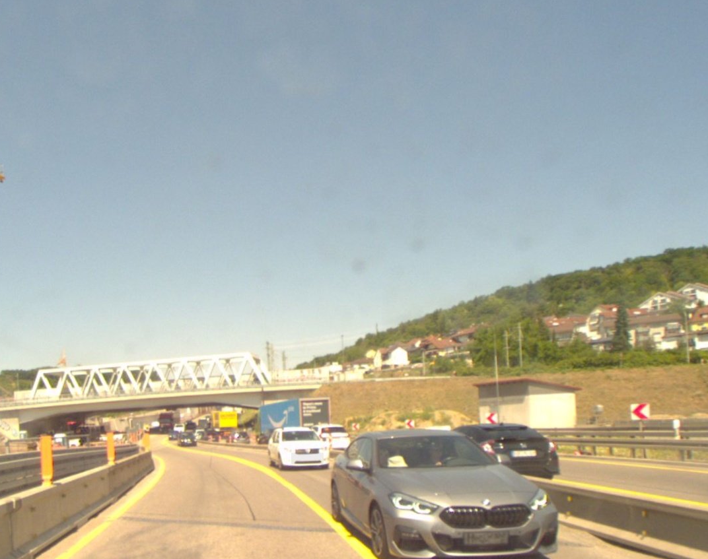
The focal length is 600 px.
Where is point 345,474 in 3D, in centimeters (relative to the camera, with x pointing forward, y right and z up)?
(825, -12, -268)

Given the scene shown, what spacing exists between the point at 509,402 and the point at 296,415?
17518mm

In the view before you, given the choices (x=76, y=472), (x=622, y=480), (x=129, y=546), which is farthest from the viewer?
(x=622, y=480)

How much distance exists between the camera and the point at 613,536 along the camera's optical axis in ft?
24.2

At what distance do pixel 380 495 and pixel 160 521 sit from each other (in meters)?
4.73

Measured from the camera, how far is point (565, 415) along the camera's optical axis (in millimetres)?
51641

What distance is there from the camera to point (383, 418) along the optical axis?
75.6 m

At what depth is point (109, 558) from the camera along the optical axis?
22.1ft

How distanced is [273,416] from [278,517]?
151ft

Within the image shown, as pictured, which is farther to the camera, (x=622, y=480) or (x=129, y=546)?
(x=622, y=480)

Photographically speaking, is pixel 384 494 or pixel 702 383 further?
pixel 702 383

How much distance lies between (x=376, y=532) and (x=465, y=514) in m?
1.02

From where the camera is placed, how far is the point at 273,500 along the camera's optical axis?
1306 cm

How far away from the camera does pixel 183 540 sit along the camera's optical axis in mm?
7977

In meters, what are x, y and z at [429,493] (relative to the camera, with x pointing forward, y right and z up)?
(7.10, 0.88, -2.49)

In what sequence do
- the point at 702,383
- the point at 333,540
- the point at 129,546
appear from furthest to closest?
the point at 702,383 > the point at 333,540 > the point at 129,546

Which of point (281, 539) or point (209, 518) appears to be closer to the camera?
point (281, 539)

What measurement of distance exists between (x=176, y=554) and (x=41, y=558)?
1.73 m

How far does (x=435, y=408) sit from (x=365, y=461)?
223ft

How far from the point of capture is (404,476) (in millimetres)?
7855

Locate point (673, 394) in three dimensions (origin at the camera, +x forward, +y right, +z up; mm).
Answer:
(87993, 40507, -15749)

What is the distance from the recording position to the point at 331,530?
898cm

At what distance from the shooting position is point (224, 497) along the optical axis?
511 inches
